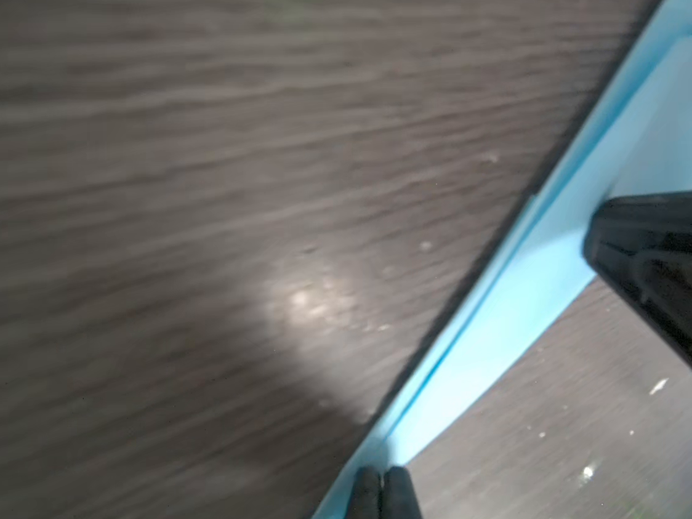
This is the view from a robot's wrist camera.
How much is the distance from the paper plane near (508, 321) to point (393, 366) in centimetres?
About 3.3 cm.
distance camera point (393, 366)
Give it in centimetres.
About 8.8 cm.
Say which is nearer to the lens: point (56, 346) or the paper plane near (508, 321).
Point (56, 346).
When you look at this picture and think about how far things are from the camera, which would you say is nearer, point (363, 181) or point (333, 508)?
Point (363, 181).
